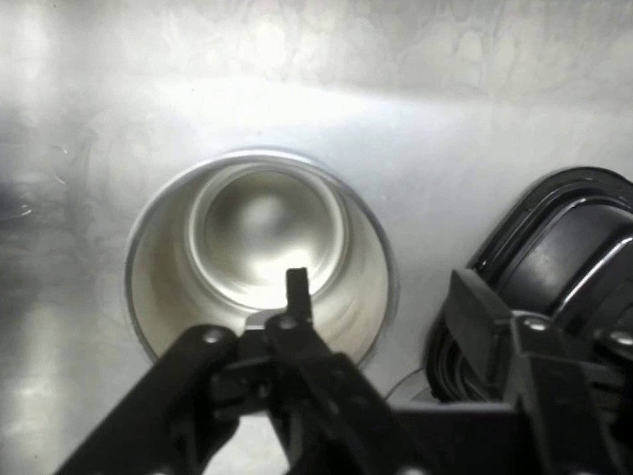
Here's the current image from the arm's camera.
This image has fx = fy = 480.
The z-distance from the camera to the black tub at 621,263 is 0.204 m.
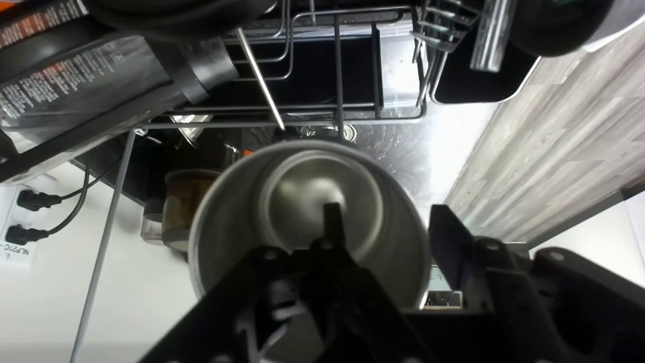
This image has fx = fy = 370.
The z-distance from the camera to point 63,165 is 0.515 m.
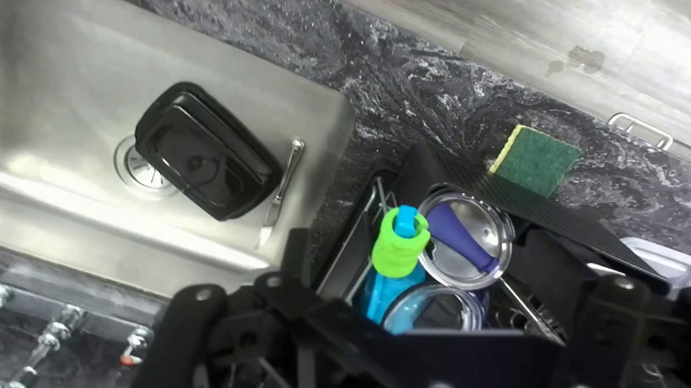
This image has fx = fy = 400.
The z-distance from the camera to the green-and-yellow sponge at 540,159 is 0.475 m.
